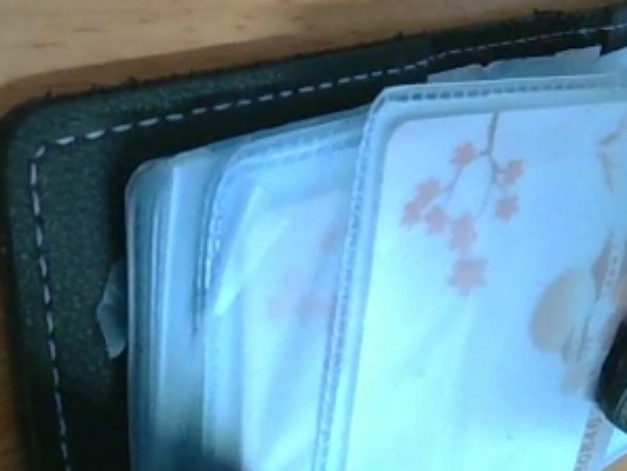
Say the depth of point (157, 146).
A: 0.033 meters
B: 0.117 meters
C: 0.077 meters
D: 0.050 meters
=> C
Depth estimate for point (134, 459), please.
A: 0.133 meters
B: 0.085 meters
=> B
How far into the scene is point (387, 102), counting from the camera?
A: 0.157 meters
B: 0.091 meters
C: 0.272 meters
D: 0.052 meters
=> B
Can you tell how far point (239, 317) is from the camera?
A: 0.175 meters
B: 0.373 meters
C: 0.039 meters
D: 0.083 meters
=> D
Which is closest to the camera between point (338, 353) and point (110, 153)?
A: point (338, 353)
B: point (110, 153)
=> B
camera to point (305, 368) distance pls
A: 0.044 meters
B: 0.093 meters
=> B
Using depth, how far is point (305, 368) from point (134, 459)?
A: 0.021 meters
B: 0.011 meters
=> A
